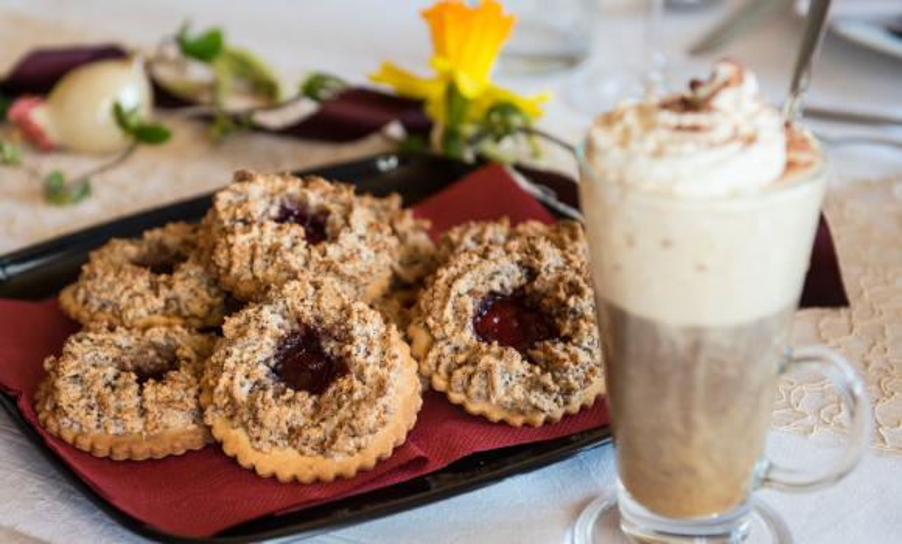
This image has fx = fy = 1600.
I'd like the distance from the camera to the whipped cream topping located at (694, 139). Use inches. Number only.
18.1
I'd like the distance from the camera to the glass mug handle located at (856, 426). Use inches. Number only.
19.2
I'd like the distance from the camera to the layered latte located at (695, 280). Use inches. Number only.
18.5
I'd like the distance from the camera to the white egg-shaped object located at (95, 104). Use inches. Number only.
32.5
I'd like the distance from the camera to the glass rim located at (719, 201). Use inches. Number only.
17.8
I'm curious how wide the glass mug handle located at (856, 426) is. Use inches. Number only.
1.3
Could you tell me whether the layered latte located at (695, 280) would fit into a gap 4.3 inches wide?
Yes.
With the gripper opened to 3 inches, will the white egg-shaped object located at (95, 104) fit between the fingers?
Yes.
